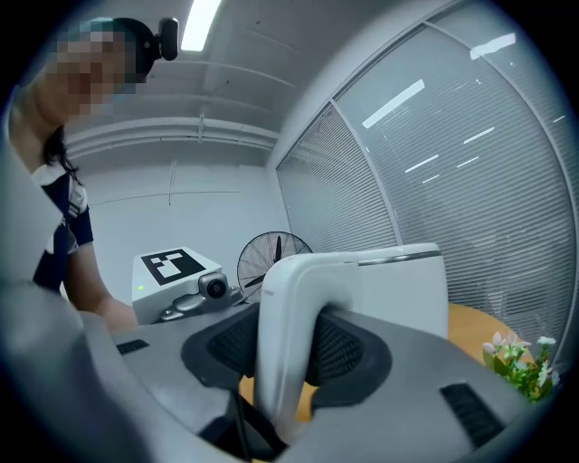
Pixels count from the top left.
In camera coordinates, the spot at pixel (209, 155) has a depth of 156 cm.
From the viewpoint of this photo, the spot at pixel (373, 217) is 83 cm away.
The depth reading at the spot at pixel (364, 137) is 78 cm.
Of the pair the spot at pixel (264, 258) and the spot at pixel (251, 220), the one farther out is the spot at pixel (251, 220).
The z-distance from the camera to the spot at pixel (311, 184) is 125 cm.
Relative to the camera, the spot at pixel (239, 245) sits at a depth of 142 cm.
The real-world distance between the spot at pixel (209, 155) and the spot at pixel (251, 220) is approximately 111 cm.
